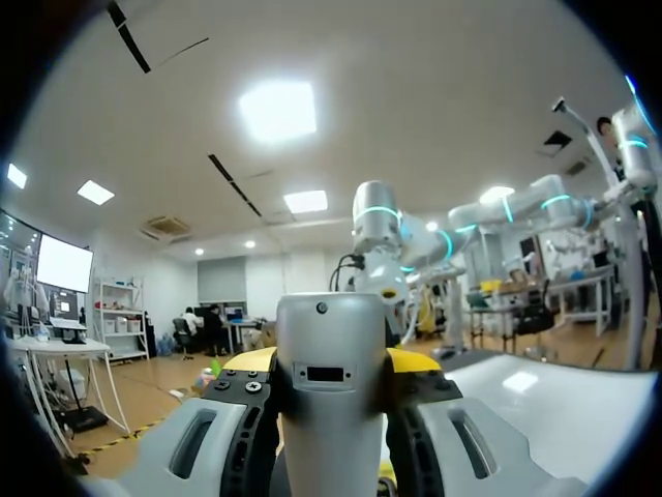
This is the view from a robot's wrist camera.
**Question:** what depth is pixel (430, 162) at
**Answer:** 254 centimetres.

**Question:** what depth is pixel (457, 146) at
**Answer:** 219 centimetres.

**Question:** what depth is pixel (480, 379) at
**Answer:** 42 centimetres.

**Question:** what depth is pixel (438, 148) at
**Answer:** 226 centimetres.

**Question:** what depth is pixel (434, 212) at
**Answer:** 424 centimetres.

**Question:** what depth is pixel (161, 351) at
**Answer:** 331 centimetres.

